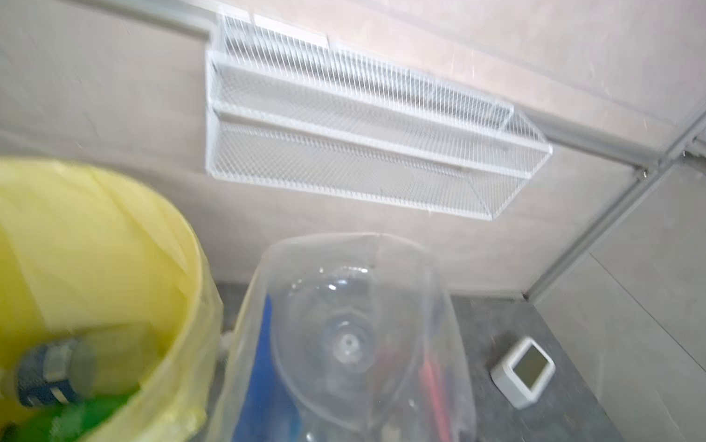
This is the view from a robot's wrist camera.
- The yellow liner at (48,251): more than 70 centimeters from the lens or not?
= no
- Compare the spot at pixel (478,116) with the spot at pixel (604,382): which one is closer to the camera?
= spot at pixel (478,116)
- Tell me how far into the scene the spot at pixel (112,84) sits, measured from the camera. [cm] Just the number.
= 38.9
- Tell me how far into the scene the spot at pixel (503,359) sits, measured from the camera. [cm] Just the number.
= 66.8
- Find the distance between the spot at pixel (421,129) and the camera. [cm] Just the number.
= 43.5
- I'd like to know which is nearer the camera: the spot at pixel (356,14) or the spot at pixel (591,147).
= spot at pixel (356,14)
